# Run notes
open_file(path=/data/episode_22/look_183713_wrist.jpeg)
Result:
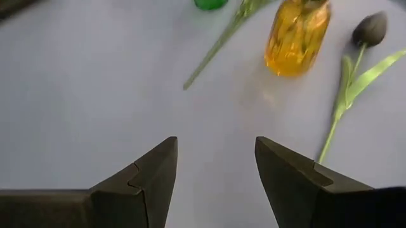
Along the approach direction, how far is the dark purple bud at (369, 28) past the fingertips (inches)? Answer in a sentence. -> The along-axis distance from the fingertips to the dark purple bud at (369, 28) works out to 7.3 in.
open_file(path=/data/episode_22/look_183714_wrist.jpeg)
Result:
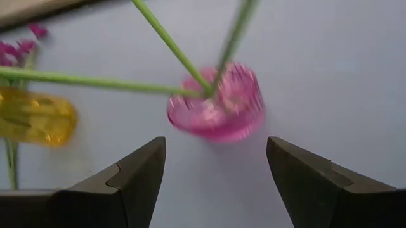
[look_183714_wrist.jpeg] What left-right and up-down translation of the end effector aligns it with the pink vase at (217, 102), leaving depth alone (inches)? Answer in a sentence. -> To aim the arm at the pink vase at (217, 102), jog it 0.0 in left and 0.5 in up.
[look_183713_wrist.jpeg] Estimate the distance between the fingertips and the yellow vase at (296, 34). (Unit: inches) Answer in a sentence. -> The distance from the fingertips to the yellow vase at (296, 34) is 6.5 in.
